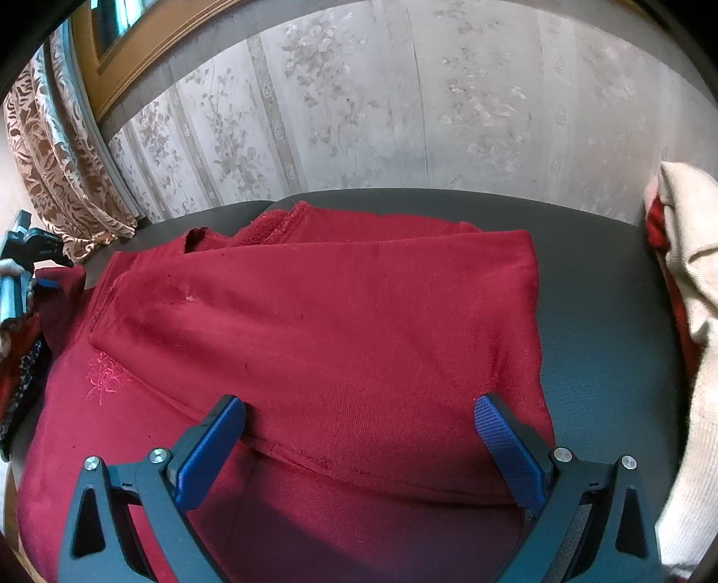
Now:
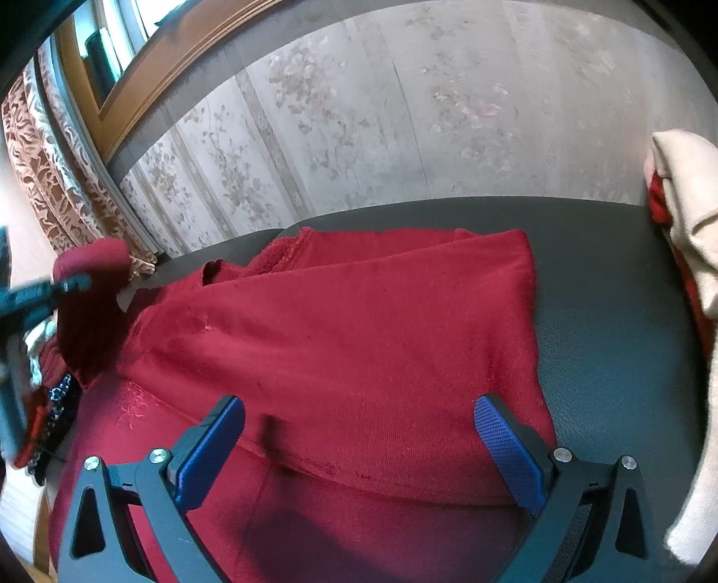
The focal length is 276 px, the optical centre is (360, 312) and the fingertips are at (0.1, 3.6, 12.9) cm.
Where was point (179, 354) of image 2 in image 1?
[156, 326]
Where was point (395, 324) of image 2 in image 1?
[395, 310]
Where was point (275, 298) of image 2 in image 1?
[266, 272]
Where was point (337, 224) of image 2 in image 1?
[334, 201]
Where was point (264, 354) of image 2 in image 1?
[251, 332]
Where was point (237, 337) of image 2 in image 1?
[222, 312]
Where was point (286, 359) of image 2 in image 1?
[276, 340]
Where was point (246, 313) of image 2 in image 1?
[233, 286]
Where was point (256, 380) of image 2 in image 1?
[243, 361]
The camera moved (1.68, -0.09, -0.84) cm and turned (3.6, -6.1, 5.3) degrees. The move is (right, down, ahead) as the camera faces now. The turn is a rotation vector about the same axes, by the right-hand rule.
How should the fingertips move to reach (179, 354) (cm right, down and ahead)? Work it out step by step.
In image 1: (156, 326)
Lens distortion: too large to triangulate
Depth by eye ~ 17.7 cm
Right of the camera ~ -13.9 cm
Down from the camera ~ 3.2 cm
From the fingertips = (right, down, depth) - fingertips = (-13.9, 3.2, 17.7) - (0.1, 3.6, 12.9) = (-14.0, -0.4, 4.8) cm
Would closing now pinch that exact spot? no
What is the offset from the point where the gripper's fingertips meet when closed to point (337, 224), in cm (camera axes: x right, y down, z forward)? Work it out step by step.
In image 1: (334, 201)
Lens distortion: too large to triangulate
Depth by eye ~ 30.7 cm
Right of the camera ~ -2.6 cm
Down from the camera ~ -10.2 cm
From the fingertips = (right, down, depth) - fingertips = (-2.6, -10.2, 30.7) - (0.1, 3.6, 12.9) = (-2.7, -13.8, 17.8) cm
Would closing now pinch that exact spot? no
